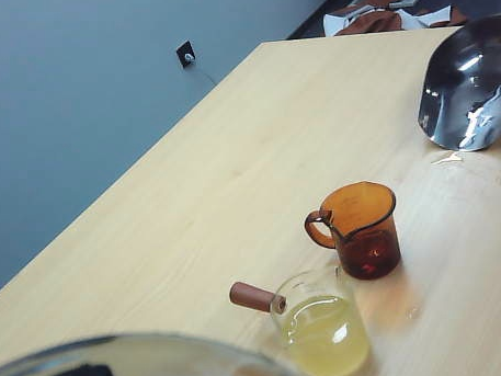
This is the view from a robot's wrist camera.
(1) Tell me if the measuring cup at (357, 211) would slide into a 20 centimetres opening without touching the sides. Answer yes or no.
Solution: Yes
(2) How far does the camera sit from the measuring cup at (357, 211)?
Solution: Roughly 17 inches
